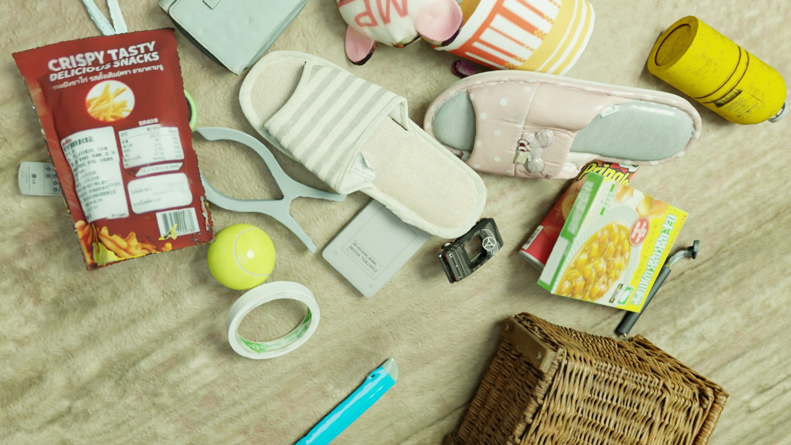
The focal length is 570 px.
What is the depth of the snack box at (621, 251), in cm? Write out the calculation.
Edges: (638, 190), (586, 301)
Real size parallel to the image plane ≈ 13.6 cm
Size in pixels = √((638 - 586)² + (301 - 190)²) = 123 px
Depth = focal length · real size / size in pixels = 570 · 13.6 / 123 = 63.0 cm
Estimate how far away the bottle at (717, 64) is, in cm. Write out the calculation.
Edges: (659, 36), (785, 113)
Real size parallel to the image plane ≈ 16.8 cm
Size in pixels = √((785 - 659)² + (113 - 36)²) = 148 px
Depth = focal length · real size / size in pixels = 570 · 16.8 / 148 = 64.7 cm
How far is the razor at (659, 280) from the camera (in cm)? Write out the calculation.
Edges: (698, 240), (615, 334)
Real size parallel to the image plane ≈ 15.3 cm
Size in pixels = √((698 - 615)² + (334 - 240)²) = 125 px
Depth = focal length · real size / size in pixels = 570 · 15.3 / 125 = 69.8 cm
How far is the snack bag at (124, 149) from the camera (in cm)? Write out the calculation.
Edges: (92, 36), (144, 255)
Real size parallel to the image plane ≈ 20.4 cm
Size in pixels = √((144 - 92)² + (255 - 36)²) = 225 px
Depth = focal length · real size / size in pixels = 570 · 20.4 / 225 = 51.7 cm
